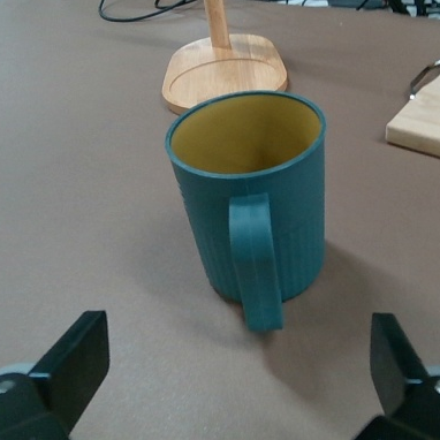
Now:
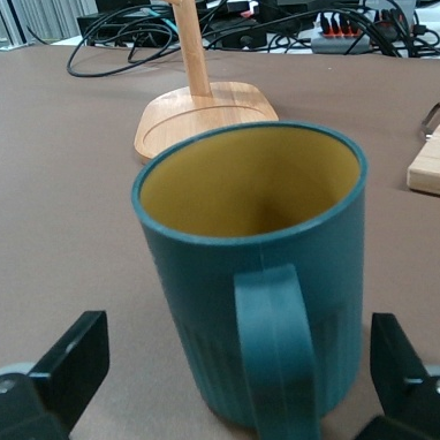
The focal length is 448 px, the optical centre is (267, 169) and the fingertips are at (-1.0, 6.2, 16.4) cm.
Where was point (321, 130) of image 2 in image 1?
[300, 100]
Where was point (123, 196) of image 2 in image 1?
[152, 137]
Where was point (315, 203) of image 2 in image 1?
[292, 152]
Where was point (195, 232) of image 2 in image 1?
[206, 169]
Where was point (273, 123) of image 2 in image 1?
[268, 91]
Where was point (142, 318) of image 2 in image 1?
[168, 230]
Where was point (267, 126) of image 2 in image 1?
[263, 94]
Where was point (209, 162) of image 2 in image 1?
[220, 119]
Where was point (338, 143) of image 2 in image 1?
[310, 110]
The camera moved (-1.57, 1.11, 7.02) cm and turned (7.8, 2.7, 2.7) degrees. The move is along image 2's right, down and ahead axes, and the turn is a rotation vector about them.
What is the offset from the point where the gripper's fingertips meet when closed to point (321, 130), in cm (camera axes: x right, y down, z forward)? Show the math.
In image 1: (300, 100)
Lens distortion: small
Corrected for the turn = (300, 100) rotated by (-7.8, -2.7, -2.7) degrees = (277, 161)
Disparity in x = 277 - 321 = -44 px
Pixels from centre = 277 - 267 = 10 px
Depth = (focal length * move right - pixels from centre * move ahead) / disparity = (448 * (-1.57) - 10 * 7.02) / (-44) = (-703.36 - 70.2) / (-44) = -773.56 / (-44) = 17.6 cm
Right of the camera = (x - centre x) * depth / focal length = (321 - 267) * 17.6 / 448 = 2.1 cm
Down from the camera = (y - centre y) * depth / focal length = (130 - 169) * 17.6 / 448 = -1.5 cm
From the fingertips = (right, down, depth) - fingertips = (2.1, -1.5, 17.6) - (-1.0, 6.2, 16.4) = (3.1, -7.7, 1.2) cm
Would the fingertips close on that exact spot? no
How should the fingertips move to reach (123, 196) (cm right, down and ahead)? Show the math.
In image 1: (152, 137)
Lens distortion: small
Corrected for the turn = (152, 137) rotated by (-7.8, -2.7, -2.7) degrees = (129, 204)
Disparity in y = 204 - 196 = 8 px, too small to triangulate
Estimated depth: about 35.1 cm
Right of the camera = (x - centre x) * depth / focal length = (123 - 267) * 35.1 / 448 = -11.3 cm
Down from the camera = (y - centre y) * depth / focal length = (196 - 169) * 35.1 / 448 = 2.1 cm
From the fingertips = (right, down, depth) - fingertips = (-11.3, 2.1, 35.1) - (-1.0, 6.2, 16.4) = (-10.3, -4.1, 18.7) cm
Would the fingertips close on that exact spot? no
